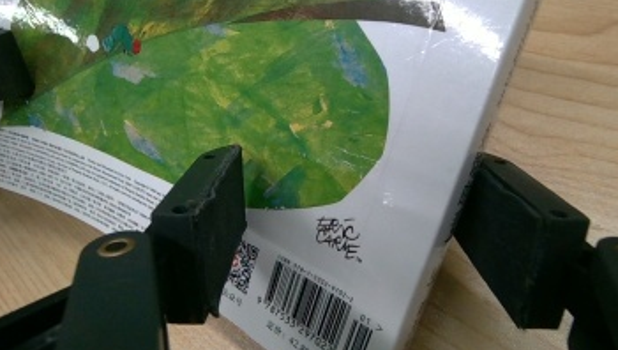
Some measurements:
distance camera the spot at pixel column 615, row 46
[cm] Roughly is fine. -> 14cm from the camera.
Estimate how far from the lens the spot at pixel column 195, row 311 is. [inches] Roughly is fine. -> It's 3in away.
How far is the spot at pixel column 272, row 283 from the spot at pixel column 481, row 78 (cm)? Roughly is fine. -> About 6cm apart.
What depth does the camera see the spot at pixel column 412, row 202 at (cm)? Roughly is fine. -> It's about 7cm away.
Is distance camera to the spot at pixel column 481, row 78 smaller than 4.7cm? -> no
